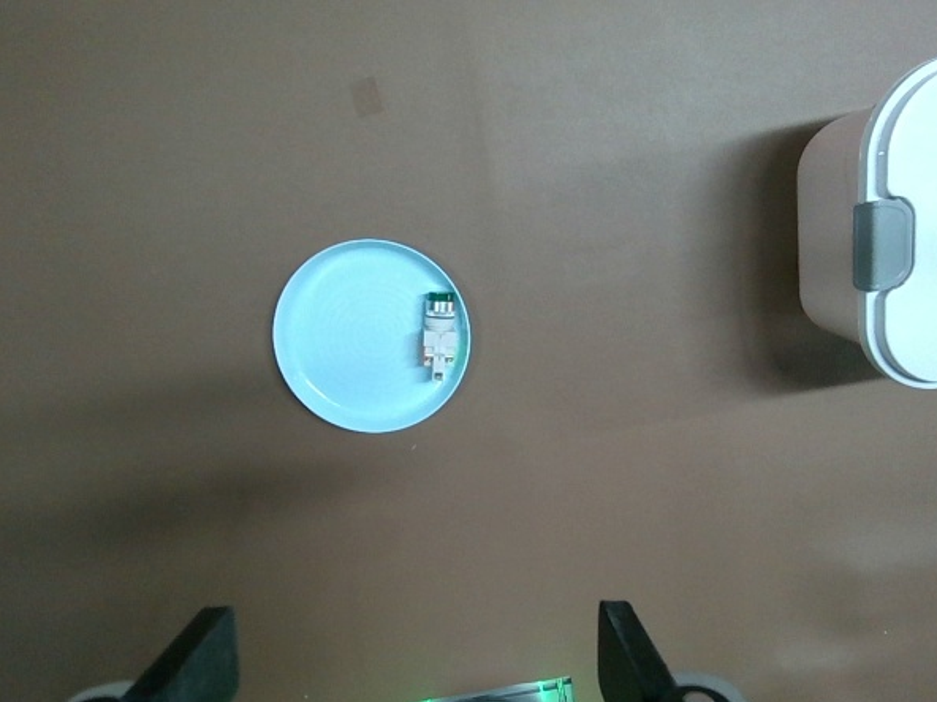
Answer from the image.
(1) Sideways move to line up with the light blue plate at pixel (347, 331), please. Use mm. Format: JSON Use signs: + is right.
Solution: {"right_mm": -97}
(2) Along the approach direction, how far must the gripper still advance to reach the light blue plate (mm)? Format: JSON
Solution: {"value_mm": 431}
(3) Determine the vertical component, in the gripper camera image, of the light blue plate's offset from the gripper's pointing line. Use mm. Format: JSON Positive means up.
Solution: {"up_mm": 77}
